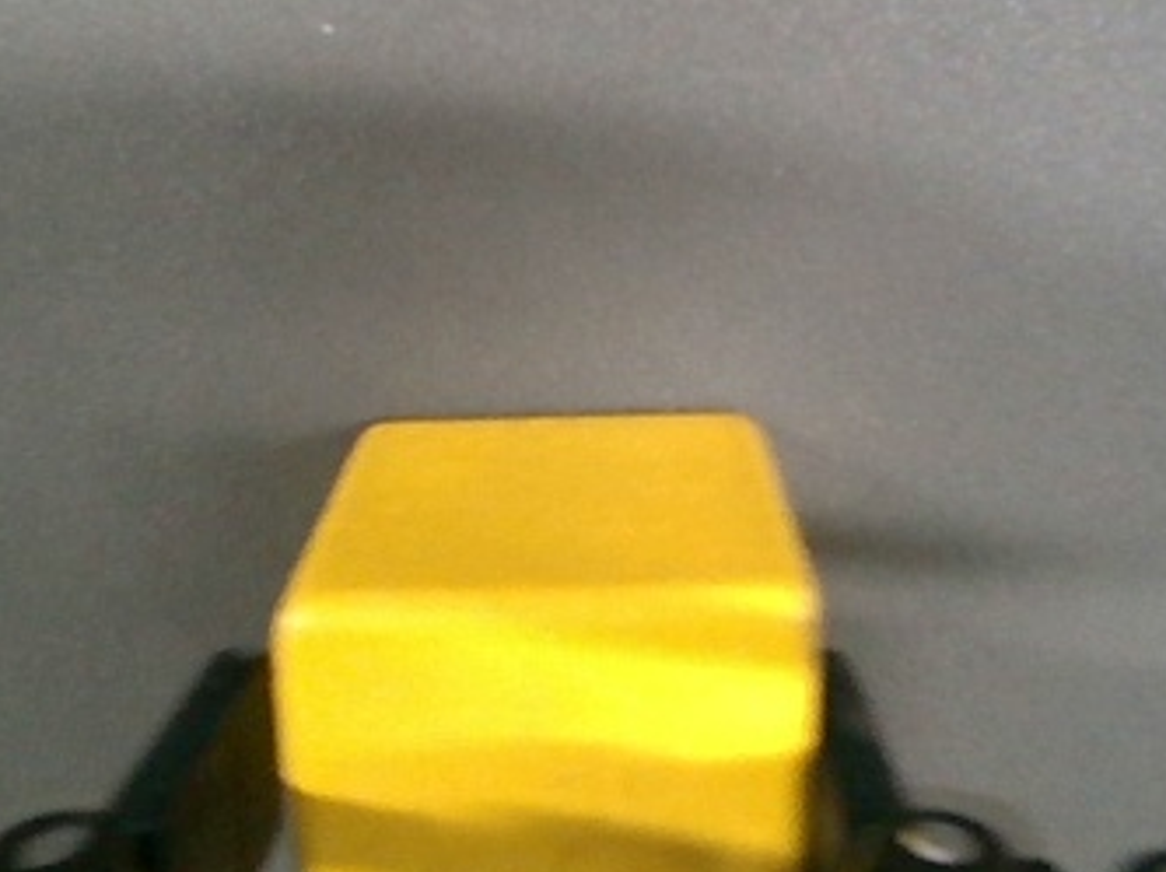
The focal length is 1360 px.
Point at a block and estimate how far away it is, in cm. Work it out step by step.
Position in the image: (547, 642)
Edges: (278, 735), (818, 728)
Size in the image = sqrt((818 - 278)^2 + (735 - 728)^2) = 540 px
Actual size ≈ 5.0 cm
Depth = focal length * actual size / size in the image = 1360 * 5.0 / 540 = 12.6 cm
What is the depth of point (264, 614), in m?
0.171
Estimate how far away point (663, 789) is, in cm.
12.5
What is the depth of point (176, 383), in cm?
16.5
